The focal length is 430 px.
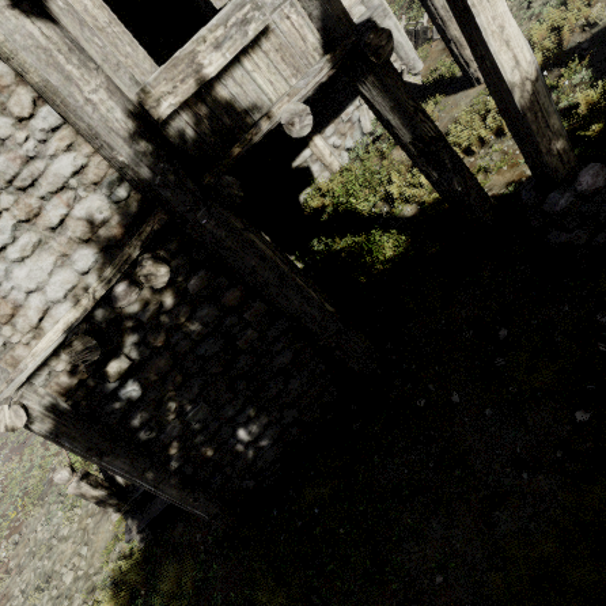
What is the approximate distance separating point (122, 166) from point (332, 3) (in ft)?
8.01

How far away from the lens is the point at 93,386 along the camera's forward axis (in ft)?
14.9

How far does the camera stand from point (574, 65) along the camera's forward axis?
6.01 m

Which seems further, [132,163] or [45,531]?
[45,531]

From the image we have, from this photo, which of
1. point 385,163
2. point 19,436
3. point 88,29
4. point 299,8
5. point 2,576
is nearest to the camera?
point 88,29

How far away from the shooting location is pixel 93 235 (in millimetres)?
3991

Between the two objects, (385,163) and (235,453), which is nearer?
(235,453)

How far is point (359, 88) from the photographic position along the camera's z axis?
14.4ft

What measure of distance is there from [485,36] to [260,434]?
465 centimetres

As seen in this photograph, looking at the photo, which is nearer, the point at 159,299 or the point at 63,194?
the point at 63,194

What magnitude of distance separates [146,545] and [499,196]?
25.4 ft

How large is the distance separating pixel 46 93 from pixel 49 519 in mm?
10309

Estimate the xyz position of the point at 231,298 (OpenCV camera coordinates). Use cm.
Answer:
(-76, -6, 456)

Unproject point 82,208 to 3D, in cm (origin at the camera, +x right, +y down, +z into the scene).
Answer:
(-204, -88, 388)

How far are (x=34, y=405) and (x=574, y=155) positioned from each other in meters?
5.66

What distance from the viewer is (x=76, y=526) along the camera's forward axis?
9.34m

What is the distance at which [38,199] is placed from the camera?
376 cm

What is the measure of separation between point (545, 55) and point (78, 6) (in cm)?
627

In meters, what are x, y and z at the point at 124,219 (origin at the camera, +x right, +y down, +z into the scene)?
(-1.70, -0.80, 4.02)

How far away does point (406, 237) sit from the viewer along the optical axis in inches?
255

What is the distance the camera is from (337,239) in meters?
7.74

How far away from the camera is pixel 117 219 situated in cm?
400

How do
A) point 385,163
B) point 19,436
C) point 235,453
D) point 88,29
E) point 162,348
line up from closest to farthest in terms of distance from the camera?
1. point 88,29
2. point 162,348
3. point 235,453
4. point 385,163
5. point 19,436
